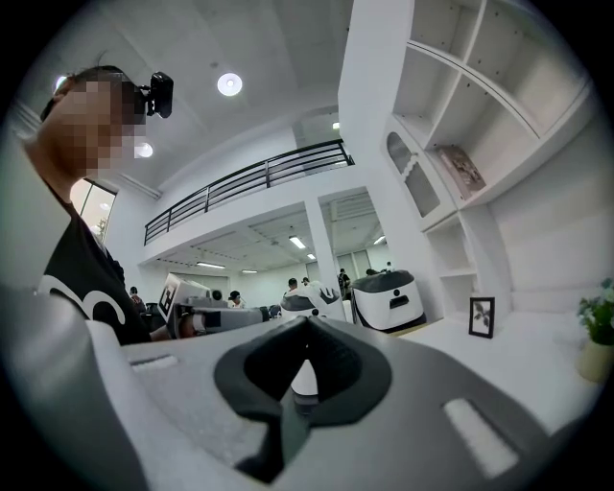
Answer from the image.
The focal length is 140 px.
> whats closer to the camera the spot at column 389, row 121 or the spot at column 336, row 172
spot at column 389, row 121
> Is the spot at column 194, row 312 nearer to the camera than the spot at column 215, row 213, or the other way round?
spot at column 194, row 312
> Tell me the distance between the spot at column 415, row 237 and the spot at column 336, row 172. (in m) Roughly is fine.
1.6
> Out of the spot at column 415, row 237 and the spot at column 282, row 119, which one is the farther away?
spot at column 282, row 119
